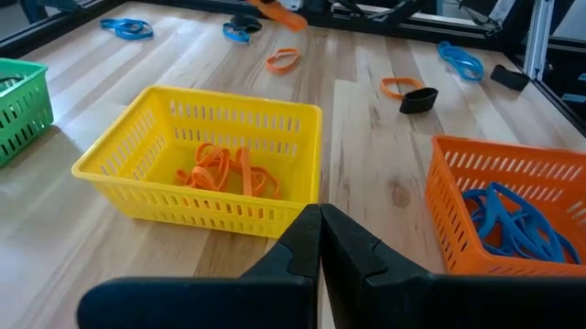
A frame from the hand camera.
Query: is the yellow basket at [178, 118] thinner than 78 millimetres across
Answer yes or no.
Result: No
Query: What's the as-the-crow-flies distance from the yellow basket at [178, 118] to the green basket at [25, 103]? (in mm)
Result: 127
